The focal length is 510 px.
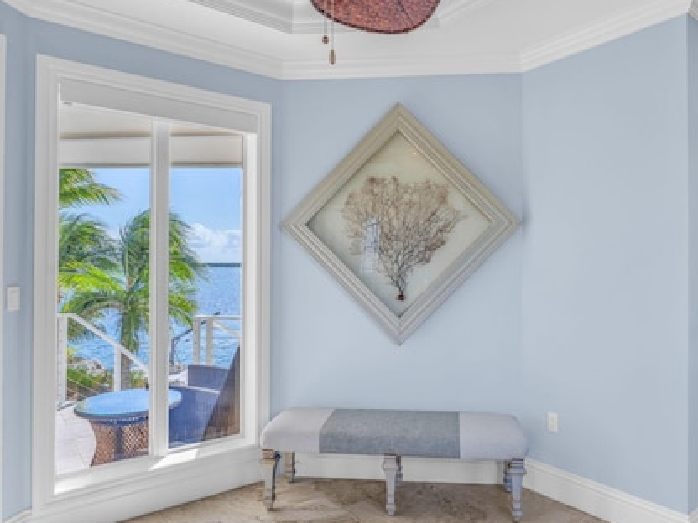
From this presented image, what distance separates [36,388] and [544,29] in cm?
302

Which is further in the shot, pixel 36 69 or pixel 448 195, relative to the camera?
pixel 448 195

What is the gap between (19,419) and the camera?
243 centimetres

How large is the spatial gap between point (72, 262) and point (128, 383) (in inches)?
27.9

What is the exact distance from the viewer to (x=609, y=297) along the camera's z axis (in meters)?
2.45

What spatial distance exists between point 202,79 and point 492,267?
1.95 m

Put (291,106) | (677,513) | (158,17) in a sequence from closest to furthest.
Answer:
(677,513) → (158,17) → (291,106)

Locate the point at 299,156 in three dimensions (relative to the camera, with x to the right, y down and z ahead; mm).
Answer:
(-288, -639, 3129)

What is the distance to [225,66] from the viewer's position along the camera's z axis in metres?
2.95

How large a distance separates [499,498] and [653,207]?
5.75 ft

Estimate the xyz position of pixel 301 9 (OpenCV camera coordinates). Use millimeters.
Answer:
(-235, -1300, 2638)

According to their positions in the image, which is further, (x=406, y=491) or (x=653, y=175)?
(x=406, y=491)

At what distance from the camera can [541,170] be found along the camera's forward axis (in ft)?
9.14

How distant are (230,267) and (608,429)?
227cm

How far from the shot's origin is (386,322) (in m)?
2.99

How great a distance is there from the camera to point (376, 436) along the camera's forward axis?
8.58 feet

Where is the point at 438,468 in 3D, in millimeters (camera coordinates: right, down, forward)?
(538, 1222, 2958)

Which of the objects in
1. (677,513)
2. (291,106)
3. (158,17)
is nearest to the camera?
(677,513)

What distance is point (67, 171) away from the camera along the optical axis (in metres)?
2.76

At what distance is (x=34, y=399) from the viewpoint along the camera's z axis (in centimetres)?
247

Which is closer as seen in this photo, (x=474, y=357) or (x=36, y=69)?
(x=36, y=69)

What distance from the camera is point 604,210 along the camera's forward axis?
8.09ft

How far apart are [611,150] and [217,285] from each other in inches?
90.8
